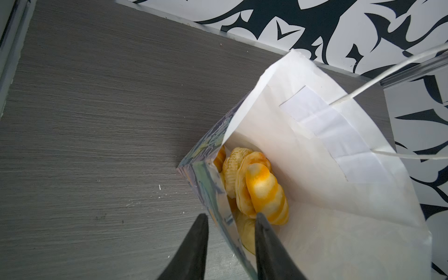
For pointing at the bag at (287, 124), the required shift in the wrist image is up.
The scene depth at the bag at (287, 124) is 179 mm.
With respect to the fingers, the bag at (287, 124) is located on the right.
